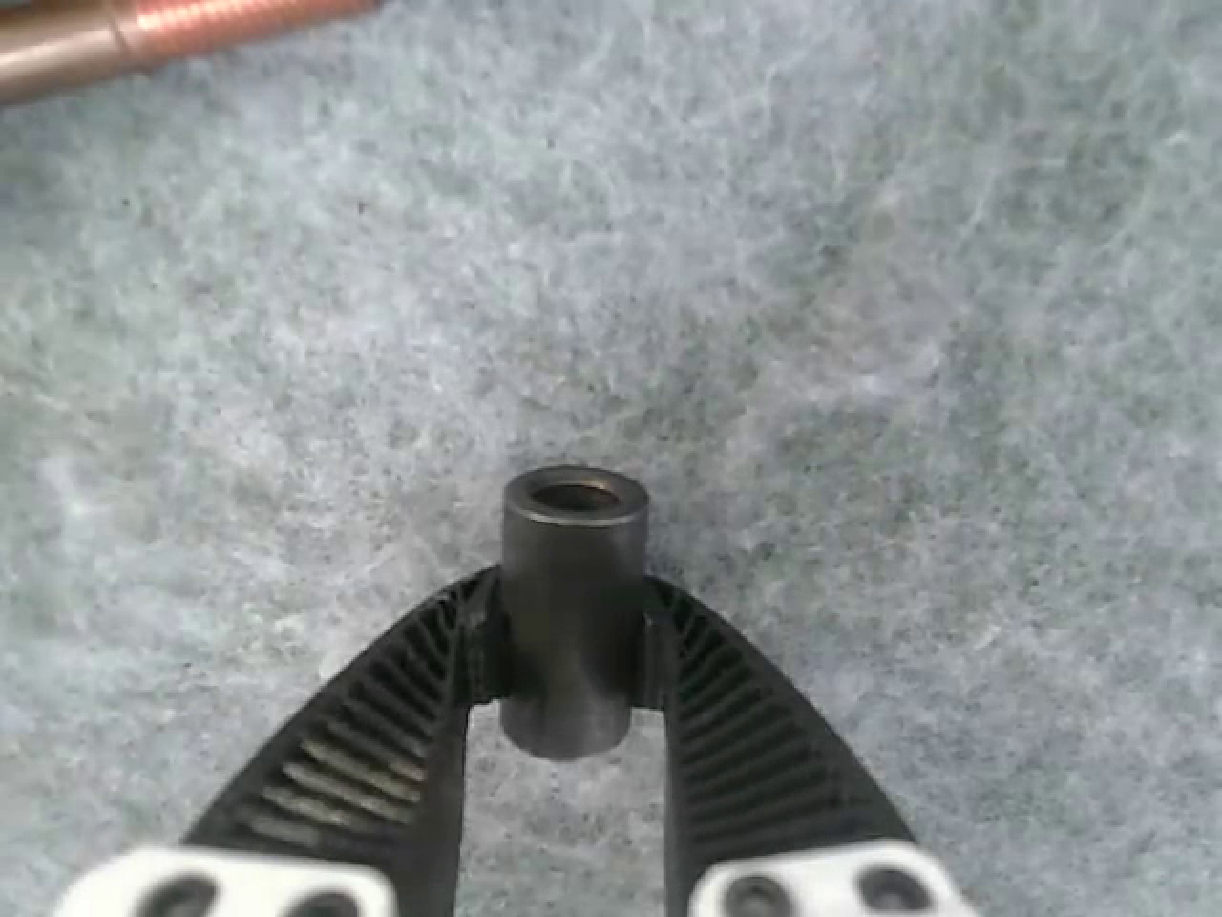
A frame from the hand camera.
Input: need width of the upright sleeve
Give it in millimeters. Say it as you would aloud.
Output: eighteen millimetres
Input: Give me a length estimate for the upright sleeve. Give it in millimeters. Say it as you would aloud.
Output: forty millimetres
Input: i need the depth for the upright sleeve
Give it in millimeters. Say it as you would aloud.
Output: one hundred six millimetres
